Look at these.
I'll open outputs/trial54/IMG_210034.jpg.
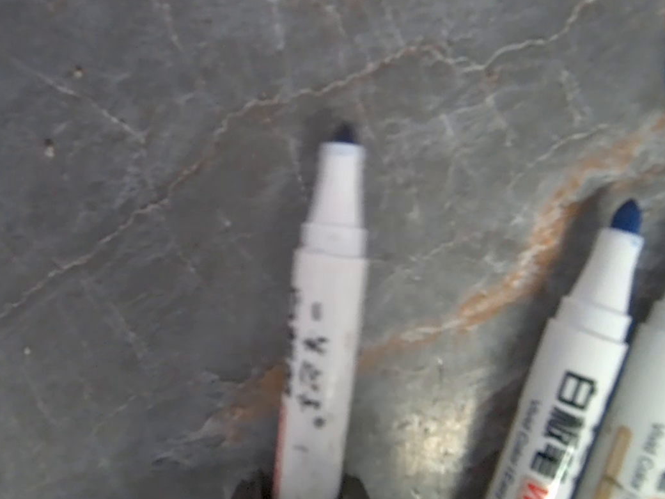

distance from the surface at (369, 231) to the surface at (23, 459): 8.9 cm
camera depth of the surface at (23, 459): 8.8 cm
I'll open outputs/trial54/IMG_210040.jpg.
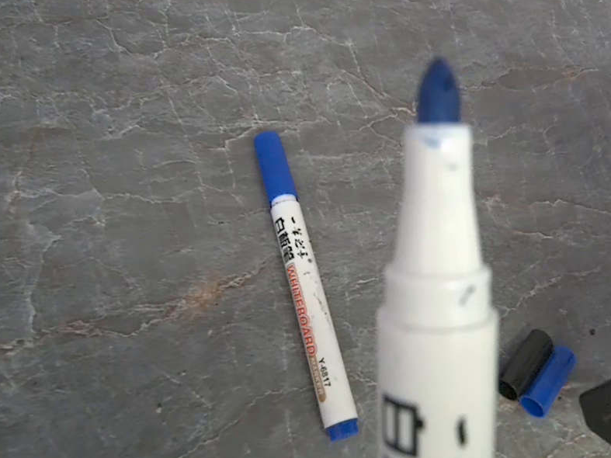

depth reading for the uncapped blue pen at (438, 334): 5.1 cm
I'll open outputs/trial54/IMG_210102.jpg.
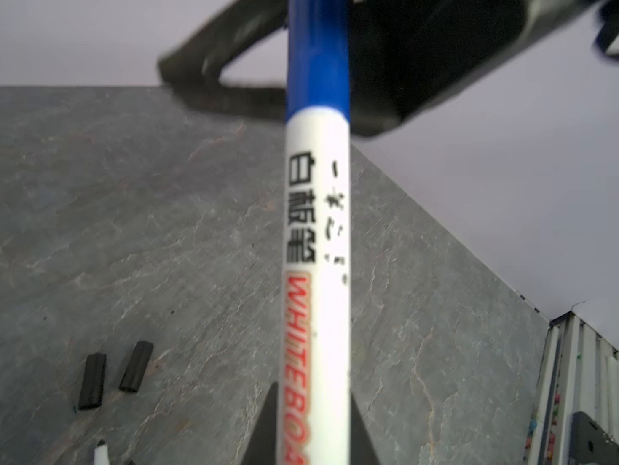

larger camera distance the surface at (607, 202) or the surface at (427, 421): the surface at (607, 202)
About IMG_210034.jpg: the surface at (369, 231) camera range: 9.1 cm
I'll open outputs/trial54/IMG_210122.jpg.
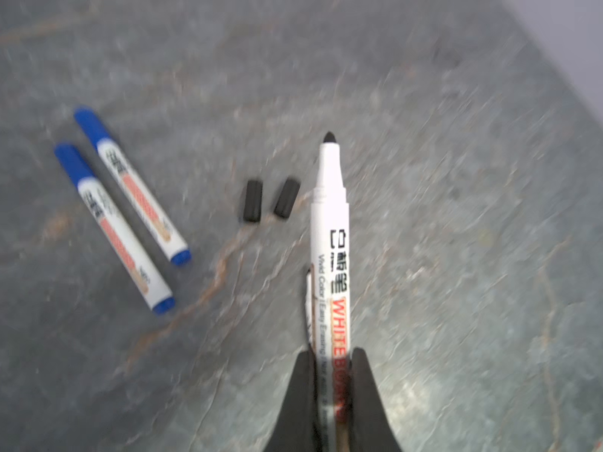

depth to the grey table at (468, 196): 26.5 cm
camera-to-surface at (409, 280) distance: 22.3 cm
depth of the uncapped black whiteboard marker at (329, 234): 8.4 cm
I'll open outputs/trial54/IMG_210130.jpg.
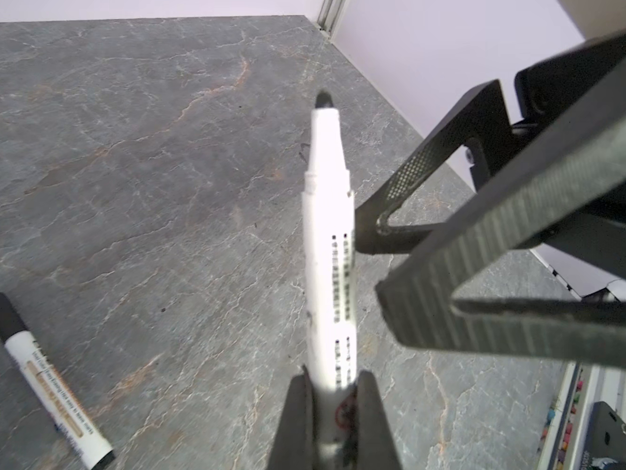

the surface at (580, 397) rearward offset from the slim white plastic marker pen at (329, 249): 31.9 cm
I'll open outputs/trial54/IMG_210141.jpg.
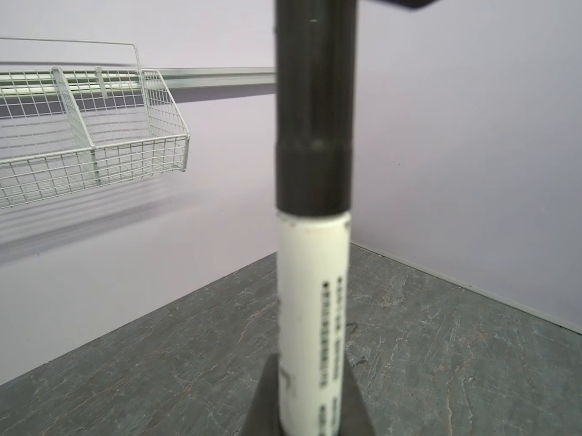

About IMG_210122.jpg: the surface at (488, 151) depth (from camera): 29.3 cm
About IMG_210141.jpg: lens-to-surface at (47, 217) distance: 44.5 cm
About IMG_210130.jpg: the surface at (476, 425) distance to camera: 32.4 cm
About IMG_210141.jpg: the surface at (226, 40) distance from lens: 53.2 cm
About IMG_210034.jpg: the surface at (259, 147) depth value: 8.7 cm
